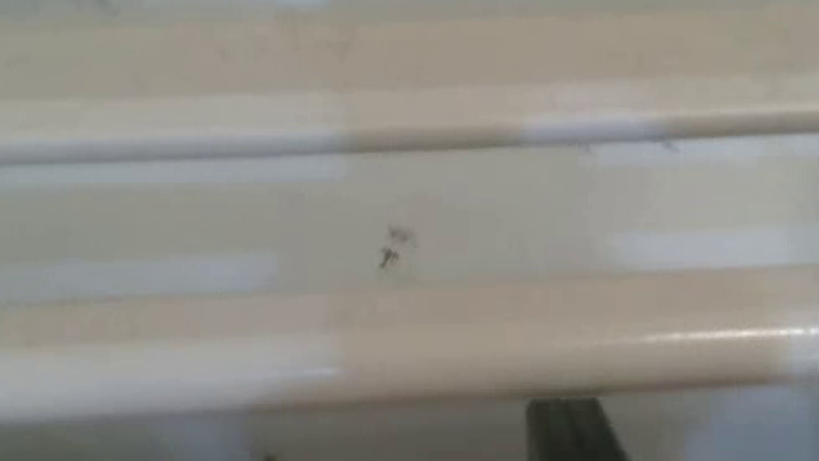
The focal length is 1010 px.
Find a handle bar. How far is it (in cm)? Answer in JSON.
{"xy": [389, 364], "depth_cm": 16.8}
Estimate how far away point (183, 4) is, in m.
0.338
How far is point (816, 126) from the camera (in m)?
0.150
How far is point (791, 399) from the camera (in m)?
0.297
